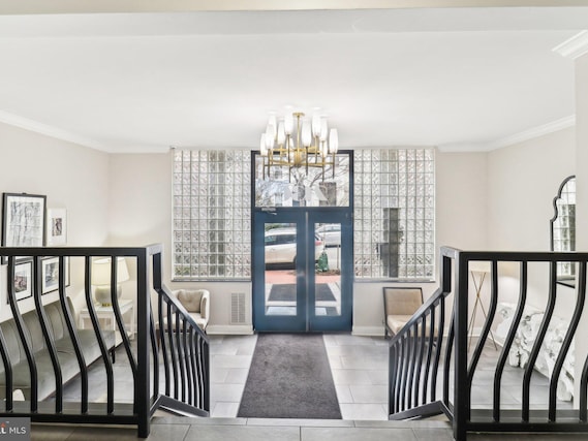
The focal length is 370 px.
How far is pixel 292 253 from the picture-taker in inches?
232

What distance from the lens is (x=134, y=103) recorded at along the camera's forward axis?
3.39m

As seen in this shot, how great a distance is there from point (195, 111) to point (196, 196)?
239cm

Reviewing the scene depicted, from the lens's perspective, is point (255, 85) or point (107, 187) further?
point (107, 187)

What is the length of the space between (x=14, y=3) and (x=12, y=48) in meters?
0.83

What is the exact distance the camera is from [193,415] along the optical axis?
2585 mm

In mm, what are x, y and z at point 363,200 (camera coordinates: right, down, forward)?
(1092, -311, 5835)

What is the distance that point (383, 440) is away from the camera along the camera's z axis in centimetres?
168

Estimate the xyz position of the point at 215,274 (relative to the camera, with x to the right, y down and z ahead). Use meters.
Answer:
(-1.26, 0.86, 5.89)

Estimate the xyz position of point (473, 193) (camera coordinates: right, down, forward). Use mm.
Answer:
(2779, -416, 5732)

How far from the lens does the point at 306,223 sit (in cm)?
588

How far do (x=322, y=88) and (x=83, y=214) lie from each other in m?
4.01

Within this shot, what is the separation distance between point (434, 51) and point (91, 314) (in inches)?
95.5

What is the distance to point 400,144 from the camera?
553 cm

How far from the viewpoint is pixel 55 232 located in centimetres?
455

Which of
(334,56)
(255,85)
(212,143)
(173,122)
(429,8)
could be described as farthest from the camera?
(212,143)

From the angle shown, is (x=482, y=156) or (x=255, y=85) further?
(x=482, y=156)

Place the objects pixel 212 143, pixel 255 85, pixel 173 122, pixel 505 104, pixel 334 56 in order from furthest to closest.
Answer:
1. pixel 212 143
2. pixel 173 122
3. pixel 505 104
4. pixel 255 85
5. pixel 334 56

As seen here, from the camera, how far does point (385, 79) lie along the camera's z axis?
2775 millimetres

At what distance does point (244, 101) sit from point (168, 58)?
3.22 ft

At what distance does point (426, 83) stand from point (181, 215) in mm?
4233

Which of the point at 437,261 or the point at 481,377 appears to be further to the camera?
the point at 437,261

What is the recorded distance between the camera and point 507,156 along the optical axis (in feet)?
17.0
